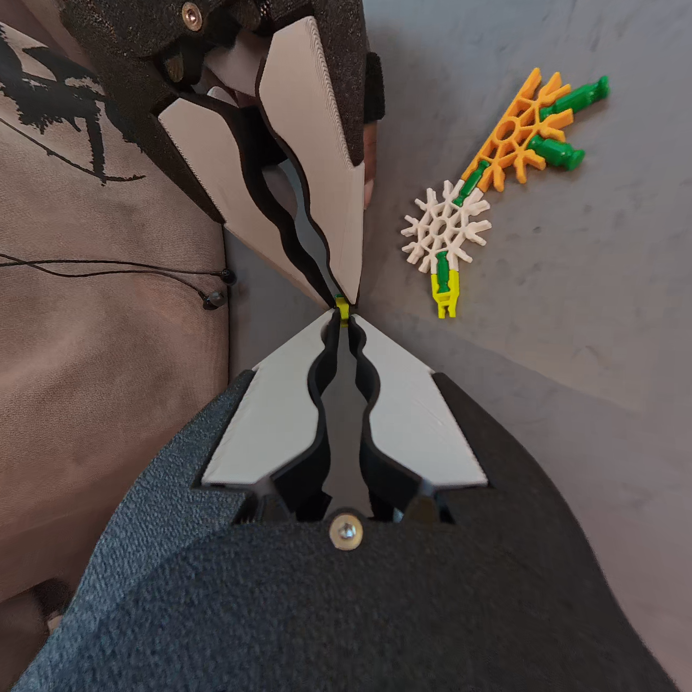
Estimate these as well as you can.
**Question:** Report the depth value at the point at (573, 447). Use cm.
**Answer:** ~9.8 cm

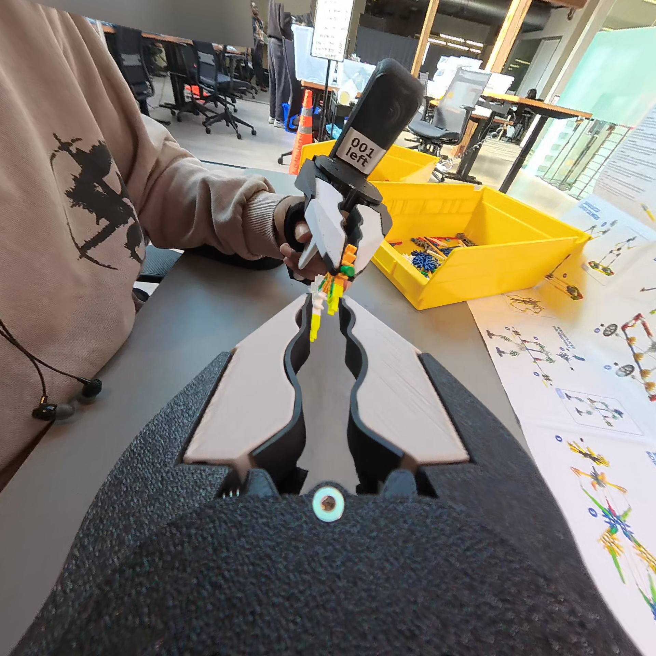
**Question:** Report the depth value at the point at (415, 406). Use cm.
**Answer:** ~7.7 cm

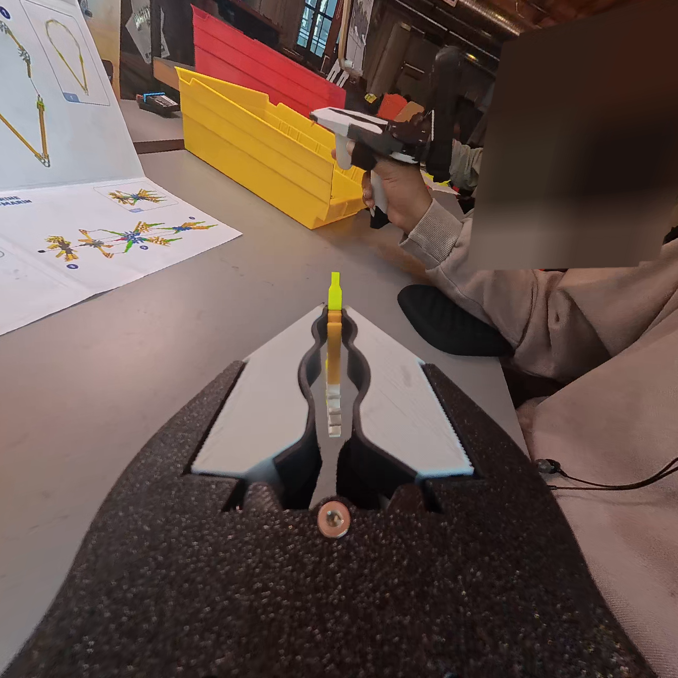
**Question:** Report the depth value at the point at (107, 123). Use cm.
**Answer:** ~31.3 cm

